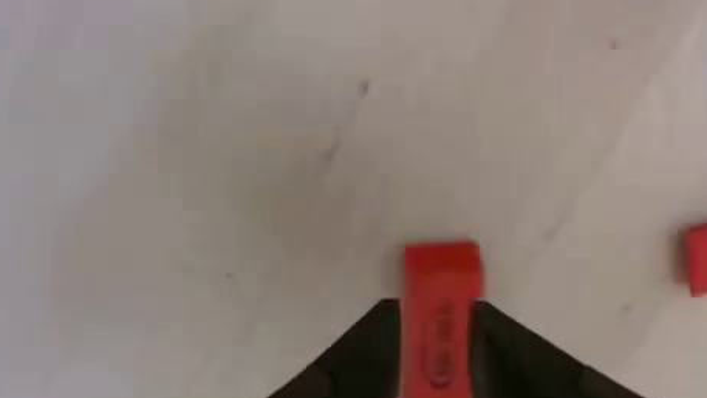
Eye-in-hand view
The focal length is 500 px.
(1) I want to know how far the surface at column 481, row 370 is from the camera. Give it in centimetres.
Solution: 8.8 centimetres.
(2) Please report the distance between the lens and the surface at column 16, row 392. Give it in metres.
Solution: 0.108 metres.
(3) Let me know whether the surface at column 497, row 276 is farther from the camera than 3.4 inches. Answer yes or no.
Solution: Yes.
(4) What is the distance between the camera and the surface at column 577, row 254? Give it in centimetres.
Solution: 13.6 centimetres.
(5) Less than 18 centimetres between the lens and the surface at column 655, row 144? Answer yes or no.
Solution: Yes.
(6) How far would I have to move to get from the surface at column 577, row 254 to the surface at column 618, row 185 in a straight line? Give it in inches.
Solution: 0.9 inches.
